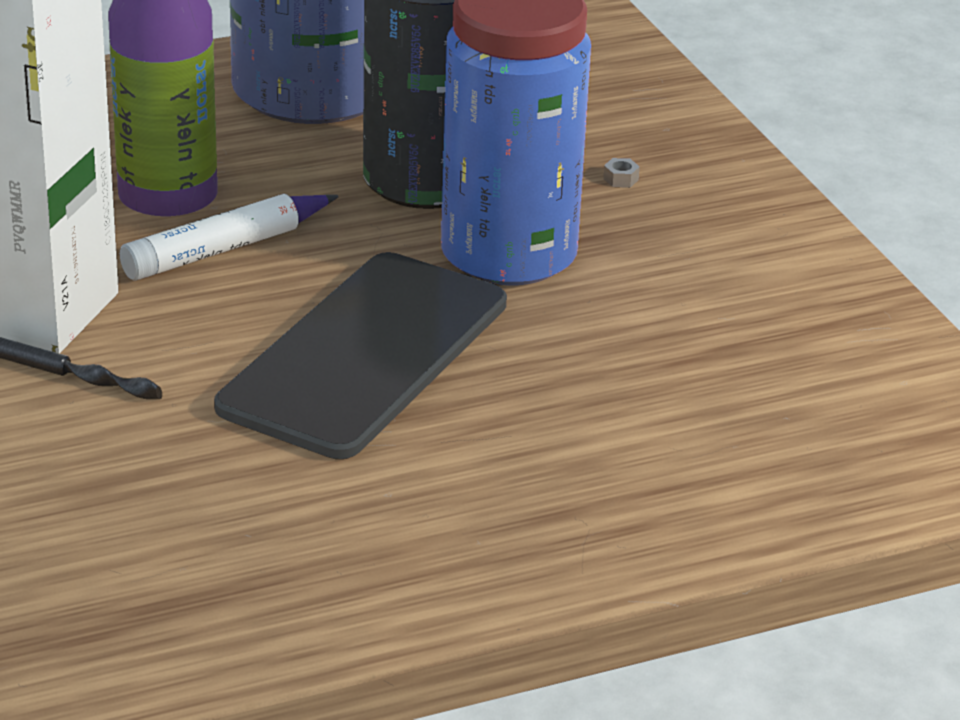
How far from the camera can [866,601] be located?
1.056 m

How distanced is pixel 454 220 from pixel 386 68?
0.289 feet

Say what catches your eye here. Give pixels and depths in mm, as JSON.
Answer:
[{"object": "phone", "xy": [361, 355], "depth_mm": 1139}, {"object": "jar", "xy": [514, 137], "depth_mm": 1155}]

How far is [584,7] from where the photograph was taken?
1.153 meters

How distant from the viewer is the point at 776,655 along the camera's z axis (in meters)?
2.328

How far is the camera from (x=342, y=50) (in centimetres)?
130.9

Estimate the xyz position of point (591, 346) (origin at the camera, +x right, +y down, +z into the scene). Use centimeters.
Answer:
(5.3, -0.6, 116.6)

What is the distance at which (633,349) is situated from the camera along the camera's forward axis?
116.6cm

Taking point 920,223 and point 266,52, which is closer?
point 266,52

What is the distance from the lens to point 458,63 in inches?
45.29

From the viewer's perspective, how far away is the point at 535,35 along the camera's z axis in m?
1.130

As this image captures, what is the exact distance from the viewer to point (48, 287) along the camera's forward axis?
1126 millimetres

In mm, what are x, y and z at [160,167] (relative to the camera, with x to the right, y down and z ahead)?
(-160, -96, 1235)

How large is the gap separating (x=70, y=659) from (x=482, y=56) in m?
0.349

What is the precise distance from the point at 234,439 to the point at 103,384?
0.073 meters

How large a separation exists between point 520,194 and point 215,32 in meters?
2.241

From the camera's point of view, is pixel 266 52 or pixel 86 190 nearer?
pixel 86 190

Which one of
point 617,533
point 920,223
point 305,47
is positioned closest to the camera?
point 617,533
